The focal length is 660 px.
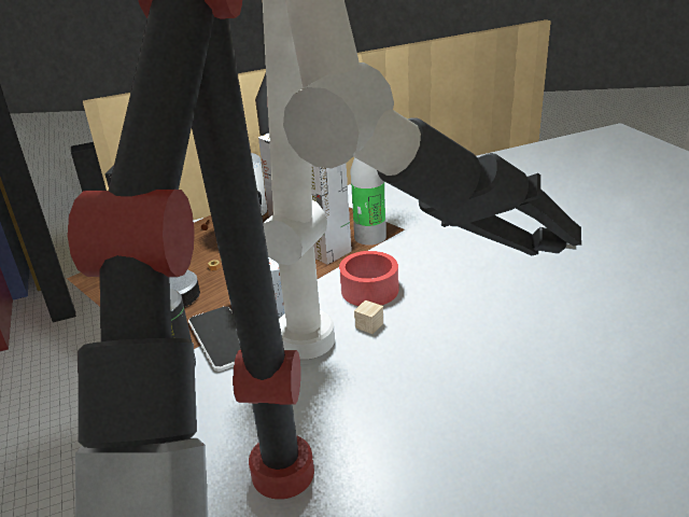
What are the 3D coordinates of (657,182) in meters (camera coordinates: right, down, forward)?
(0.635, -0.154, 1.366)

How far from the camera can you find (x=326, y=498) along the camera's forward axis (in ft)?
2.432

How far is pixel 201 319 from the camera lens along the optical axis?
3.393ft

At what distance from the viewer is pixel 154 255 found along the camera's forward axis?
0.390m

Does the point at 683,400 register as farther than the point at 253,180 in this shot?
Yes

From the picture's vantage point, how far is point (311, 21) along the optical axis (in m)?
0.546

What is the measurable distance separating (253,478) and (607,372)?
0.489 metres

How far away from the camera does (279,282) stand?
3.313 ft

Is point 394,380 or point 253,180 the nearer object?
point 253,180

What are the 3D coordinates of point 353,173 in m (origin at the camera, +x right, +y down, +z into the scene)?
(0.016, -0.149, 1.159)

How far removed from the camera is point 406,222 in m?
1.286

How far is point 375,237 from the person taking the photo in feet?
3.977

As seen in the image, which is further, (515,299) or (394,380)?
(515,299)

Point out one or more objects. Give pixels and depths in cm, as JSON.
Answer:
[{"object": "block", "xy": [368, 317], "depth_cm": 97.9}, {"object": "bottle", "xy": [367, 204], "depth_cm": 117.5}, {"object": "phone", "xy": [216, 336], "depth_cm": 99.4}, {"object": "plug", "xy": [549, 241], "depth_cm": 71.4}]

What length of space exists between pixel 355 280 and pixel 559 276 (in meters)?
0.341

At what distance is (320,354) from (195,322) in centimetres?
21.9

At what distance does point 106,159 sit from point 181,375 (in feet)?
4.221

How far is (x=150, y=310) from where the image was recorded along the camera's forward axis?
392 millimetres
